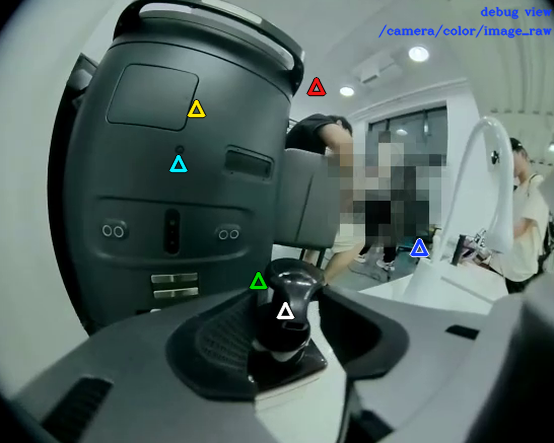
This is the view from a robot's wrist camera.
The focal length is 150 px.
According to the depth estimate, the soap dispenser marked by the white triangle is 81 millimeters from the camera.
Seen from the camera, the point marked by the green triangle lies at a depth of 431 millimeters.
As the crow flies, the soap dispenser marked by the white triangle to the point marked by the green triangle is 375 millimeters.
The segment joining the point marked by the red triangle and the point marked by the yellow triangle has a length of 6068 millimeters.
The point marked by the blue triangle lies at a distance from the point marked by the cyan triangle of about 3349 millimeters.
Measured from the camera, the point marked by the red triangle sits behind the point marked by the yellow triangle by 3861 millimeters.
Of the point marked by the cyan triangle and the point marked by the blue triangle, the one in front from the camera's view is the point marked by the cyan triangle.
